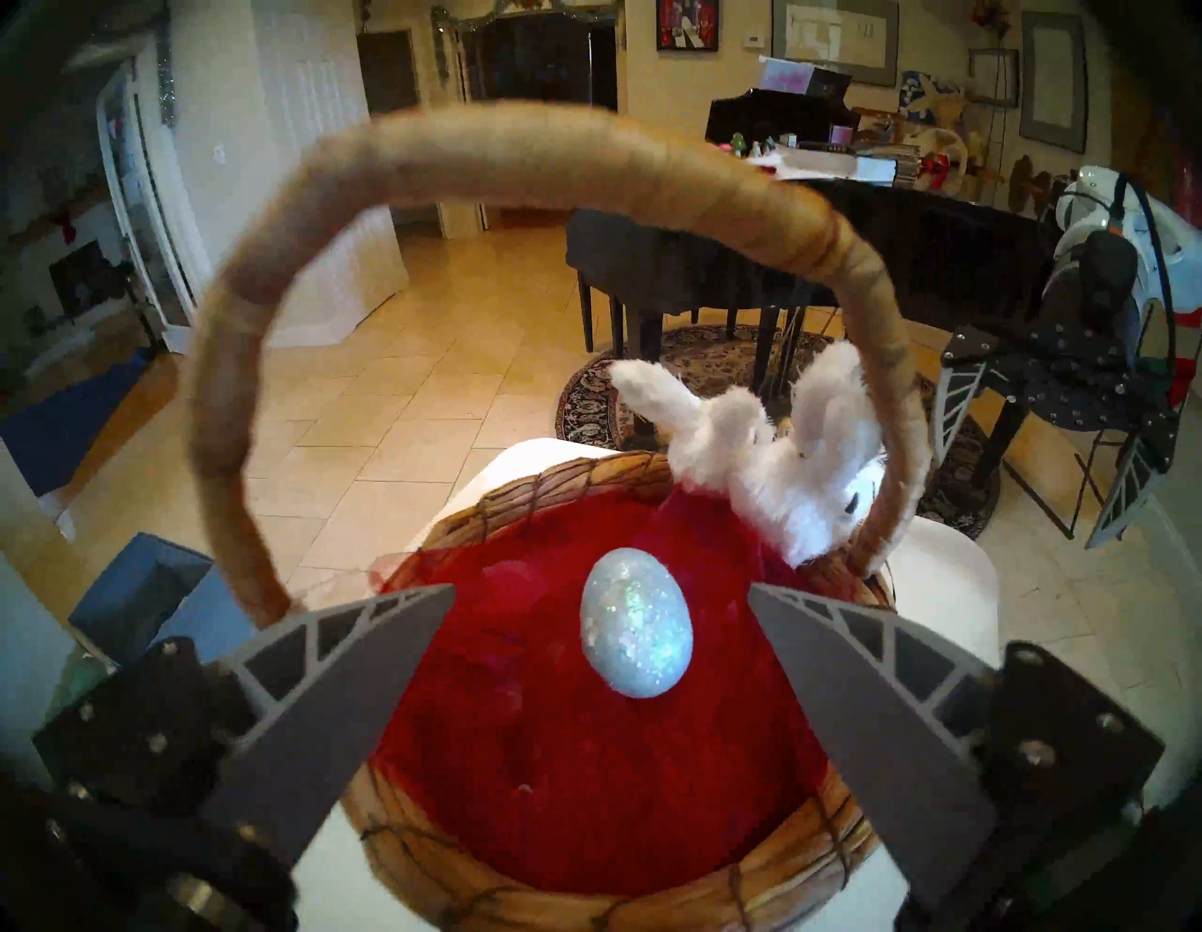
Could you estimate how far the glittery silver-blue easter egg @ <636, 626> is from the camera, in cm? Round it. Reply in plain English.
The glittery silver-blue easter egg @ <636, 626> has a depth from the camera of 15 centimetres.

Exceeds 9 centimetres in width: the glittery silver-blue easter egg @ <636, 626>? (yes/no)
No

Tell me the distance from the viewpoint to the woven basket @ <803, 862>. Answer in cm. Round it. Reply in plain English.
The estimated depth of the woven basket @ <803, 862> from the camera is 11 centimetres.

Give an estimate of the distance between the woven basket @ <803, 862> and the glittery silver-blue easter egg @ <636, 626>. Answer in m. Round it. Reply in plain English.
In the real scene, the woven basket @ <803, 862> and the glittery silver-blue easter egg @ <636, 626> are separated by 0.09 metres, point to point.

